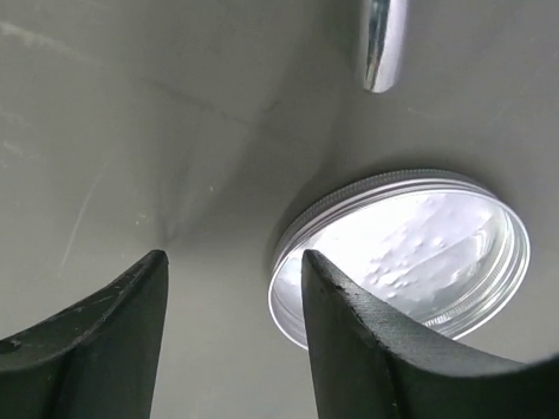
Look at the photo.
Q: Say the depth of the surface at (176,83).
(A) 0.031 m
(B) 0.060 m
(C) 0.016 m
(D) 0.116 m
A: (D) 0.116 m
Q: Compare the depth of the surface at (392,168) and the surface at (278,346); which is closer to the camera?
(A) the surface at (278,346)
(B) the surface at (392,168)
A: (B) the surface at (392,168)
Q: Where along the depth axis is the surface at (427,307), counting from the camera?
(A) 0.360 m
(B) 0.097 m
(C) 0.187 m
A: (C) 0.187 m
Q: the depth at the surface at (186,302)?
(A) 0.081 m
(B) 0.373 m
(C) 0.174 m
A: (C) 0.174 m
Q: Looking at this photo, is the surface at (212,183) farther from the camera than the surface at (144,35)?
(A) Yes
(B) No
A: (A) Yes
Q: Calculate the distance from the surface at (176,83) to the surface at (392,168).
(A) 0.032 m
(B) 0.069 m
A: (B) 0.069 m
